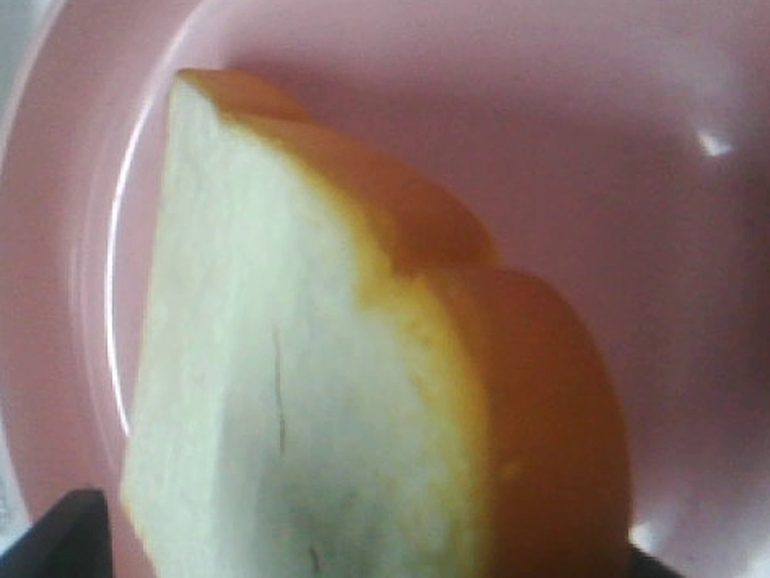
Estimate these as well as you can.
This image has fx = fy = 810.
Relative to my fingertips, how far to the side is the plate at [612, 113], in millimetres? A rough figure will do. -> right by 52 millimetres
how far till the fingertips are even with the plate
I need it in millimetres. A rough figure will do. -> about 31 millimetres
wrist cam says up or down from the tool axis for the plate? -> up
